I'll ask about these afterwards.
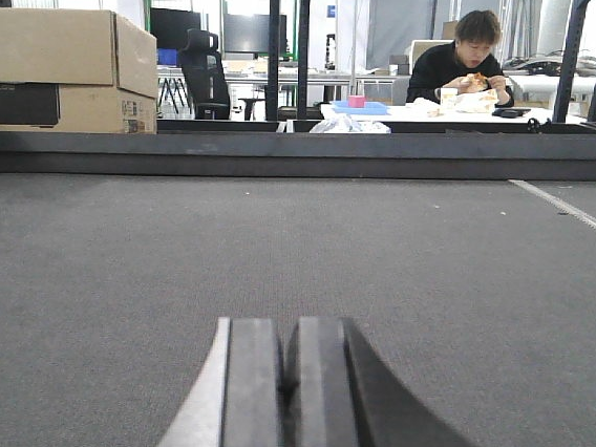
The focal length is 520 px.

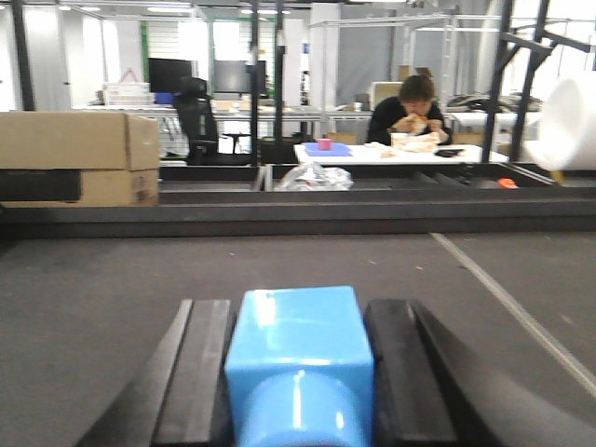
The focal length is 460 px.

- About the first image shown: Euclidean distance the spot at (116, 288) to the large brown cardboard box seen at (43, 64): 0.581 m
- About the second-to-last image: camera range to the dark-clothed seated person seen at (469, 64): 2.281 m
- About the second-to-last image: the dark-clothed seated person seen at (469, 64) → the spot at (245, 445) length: 2.439 m
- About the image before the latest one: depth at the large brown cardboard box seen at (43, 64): 0.901 m
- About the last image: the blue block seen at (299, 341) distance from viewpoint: 0.090 m
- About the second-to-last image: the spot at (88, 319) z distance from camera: 0.455 m
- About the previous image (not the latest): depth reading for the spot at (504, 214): 0.762 m
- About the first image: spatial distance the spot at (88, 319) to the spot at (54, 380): 0.086 m
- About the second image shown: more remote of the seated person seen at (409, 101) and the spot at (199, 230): the seated person seen at (409, 101)
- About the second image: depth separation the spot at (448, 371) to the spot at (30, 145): 0.941 m
